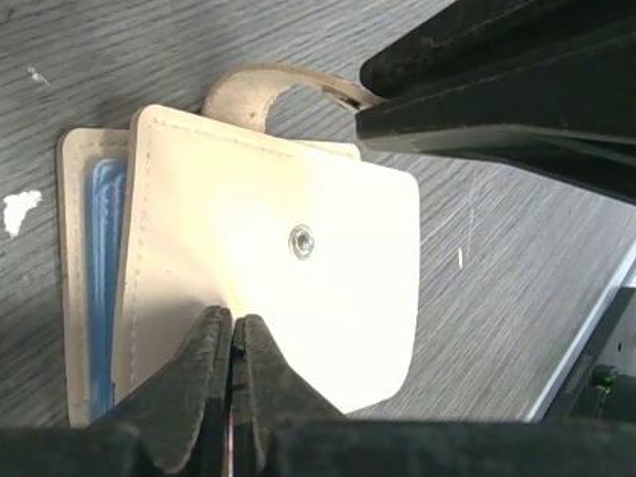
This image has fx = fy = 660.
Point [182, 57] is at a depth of 16cm.
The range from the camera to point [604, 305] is 41cm.
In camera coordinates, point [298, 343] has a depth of 17cm.
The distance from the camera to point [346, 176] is 18cm.
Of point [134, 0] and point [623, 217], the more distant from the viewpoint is point [623, 217].
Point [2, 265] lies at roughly 12cm from the camera.
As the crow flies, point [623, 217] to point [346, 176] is 31cm.
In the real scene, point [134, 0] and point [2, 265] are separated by 7cm, point to point.
